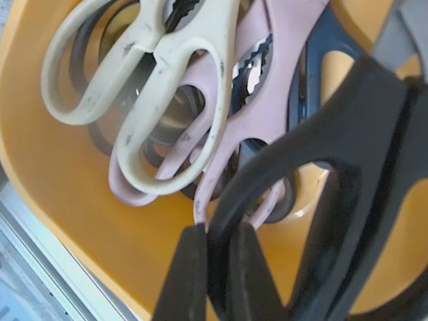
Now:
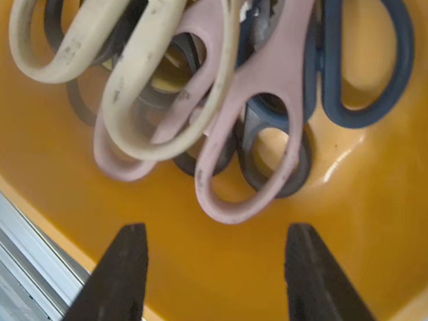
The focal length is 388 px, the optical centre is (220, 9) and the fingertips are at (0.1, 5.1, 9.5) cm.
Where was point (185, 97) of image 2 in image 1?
[187, 138]
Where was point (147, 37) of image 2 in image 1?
[155, 92]
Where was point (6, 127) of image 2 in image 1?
[37, 158]
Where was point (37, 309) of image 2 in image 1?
[56, 305]
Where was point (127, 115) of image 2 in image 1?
[137, 155]
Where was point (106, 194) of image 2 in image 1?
[118, 216]
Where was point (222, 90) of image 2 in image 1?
[216, 139]
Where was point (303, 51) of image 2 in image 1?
[286, 105]
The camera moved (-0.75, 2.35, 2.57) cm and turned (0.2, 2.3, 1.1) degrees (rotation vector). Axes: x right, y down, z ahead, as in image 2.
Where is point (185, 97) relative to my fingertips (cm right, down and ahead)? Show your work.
Match in image 1: (187, 138)
Lens distortion: small, but non-square pixels can throw off triangulation
Estimated depth ≈ 14.4 cm
Right of the camera ≈ -1.3 cm
Down from the camera ≈ 3.0 cm
Offset = (right, down, depth) - fingertips = (-1.3, 3.0, 14.4) - (0.1, 5.1, 9.5) = (-1.4, -2.1, 4.9) cm
Is that point where the fingertips would close? no
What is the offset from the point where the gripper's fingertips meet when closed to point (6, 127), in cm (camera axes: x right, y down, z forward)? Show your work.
Match in image 1: (37, 158)
Lens distortion: small, but non-square pixels can throw off triangulation
Estimated depth ≈ 14.6 cm
Right of the camera ≈ -8.1 cm
Down from the camera ≈ 4.1 cm
Offset = (right, down, depth) - fingertips = (-8.1, 4.1, 14.6) - (0.1, 5.1, 9.5) = (-8.2, -1.0, 5.1) cm
Is that point where the fingertips would close? no
